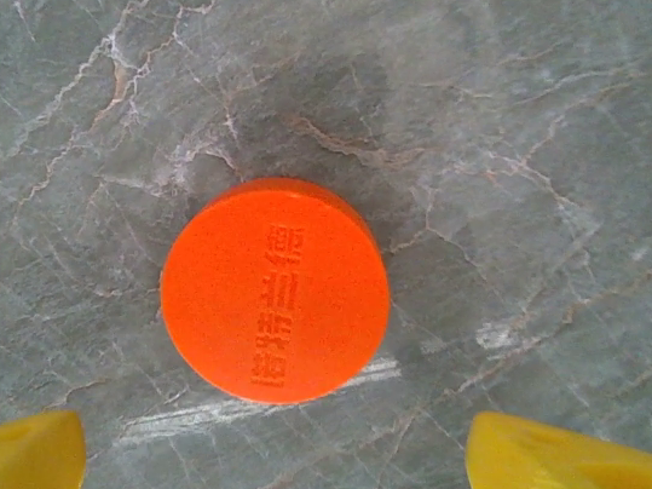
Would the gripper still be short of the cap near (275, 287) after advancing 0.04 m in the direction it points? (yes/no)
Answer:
No
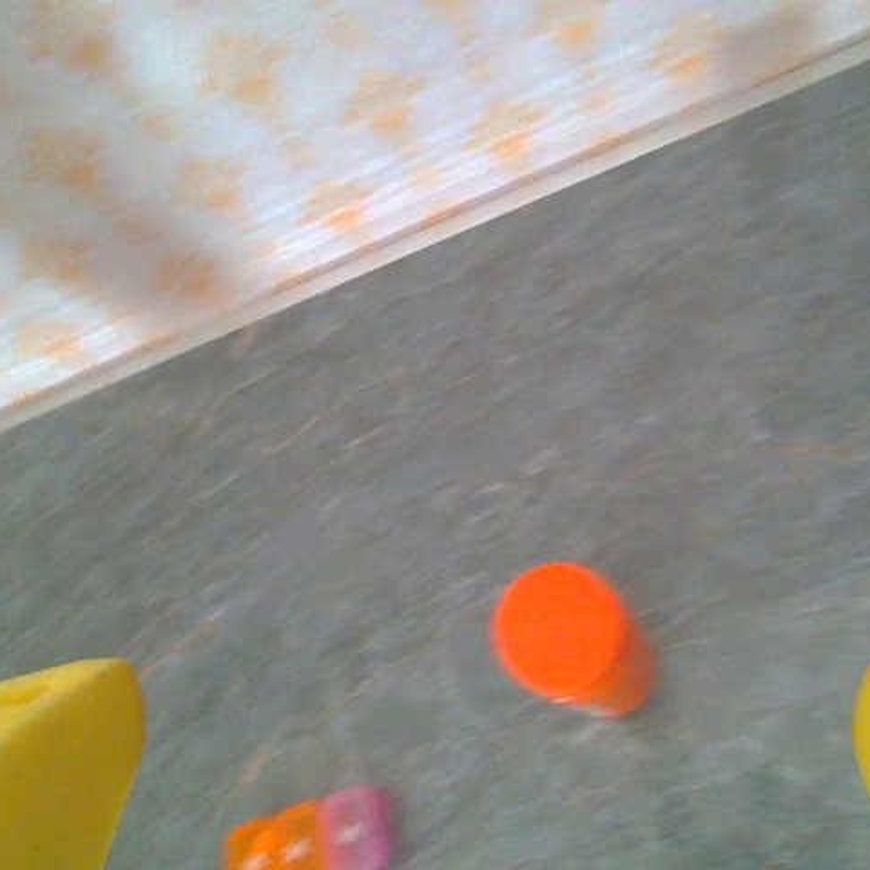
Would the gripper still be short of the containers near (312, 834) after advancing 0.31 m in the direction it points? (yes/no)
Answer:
No
